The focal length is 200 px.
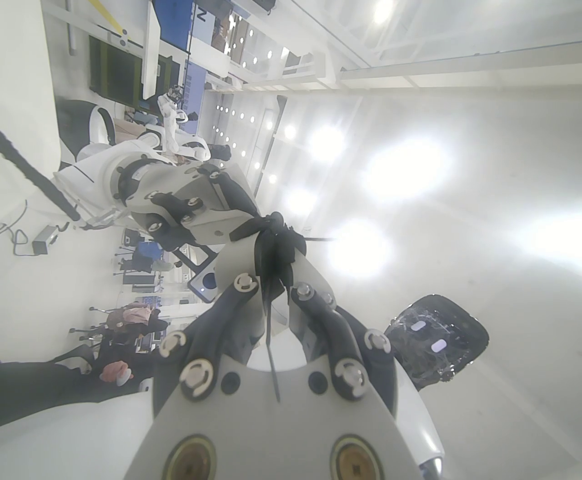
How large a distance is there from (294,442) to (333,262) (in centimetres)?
462.6

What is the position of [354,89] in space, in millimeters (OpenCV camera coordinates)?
(1683, -3357, 4578)

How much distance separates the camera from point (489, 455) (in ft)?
8.371

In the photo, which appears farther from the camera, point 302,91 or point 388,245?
point 302,91

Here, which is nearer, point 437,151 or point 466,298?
point 466,298

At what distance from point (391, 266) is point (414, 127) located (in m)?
2.524

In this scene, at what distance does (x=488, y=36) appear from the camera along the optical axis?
2949 mm

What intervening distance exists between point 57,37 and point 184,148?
1.112m

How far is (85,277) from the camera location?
105.14 inches

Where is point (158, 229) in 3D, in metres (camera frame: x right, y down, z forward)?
(-0.090, -0.007, 0.150)

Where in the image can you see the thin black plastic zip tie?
(272, 363)

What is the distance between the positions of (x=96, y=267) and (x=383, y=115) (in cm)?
568.9

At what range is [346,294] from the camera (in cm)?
423.5

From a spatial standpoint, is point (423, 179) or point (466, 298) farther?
point (423, 179)

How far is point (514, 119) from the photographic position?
278.1 centimetres

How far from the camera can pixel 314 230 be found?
4902 millimetres

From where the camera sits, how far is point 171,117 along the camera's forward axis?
6.608 ft

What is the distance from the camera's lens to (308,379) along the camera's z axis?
0.206ft
